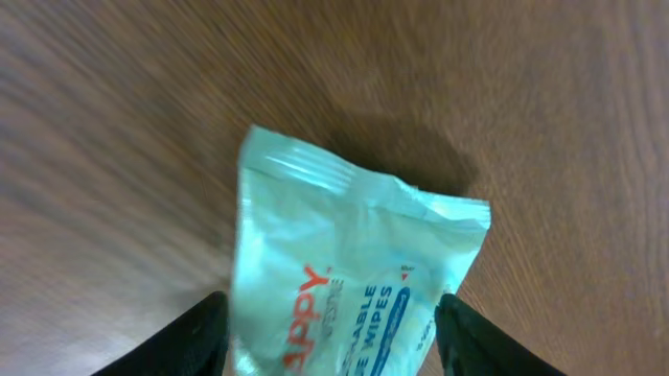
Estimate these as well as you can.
How far is pixel (199, 33) from me, looking through this camera?
(A) 0.08 m
(B) 0.04 m
Answer: (A)
What is the depth value of pixel (601, 97)?
(A) 0.13 m
(B) 0.26 m
Answer: (A)
From where this photo was taken, how far away is pixel (615, 347)?
(A) 0.20 m
(B) 0.13 m
Answer: (A)
